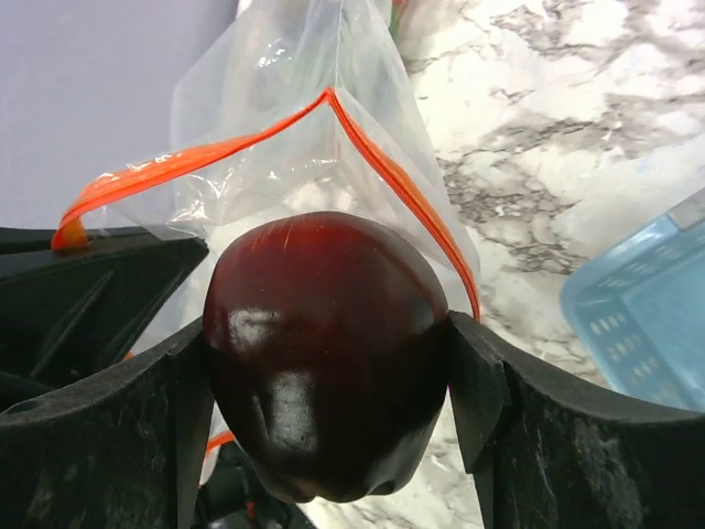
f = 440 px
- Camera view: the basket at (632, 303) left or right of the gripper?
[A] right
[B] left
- [A]
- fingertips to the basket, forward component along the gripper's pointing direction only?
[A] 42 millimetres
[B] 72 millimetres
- [B]
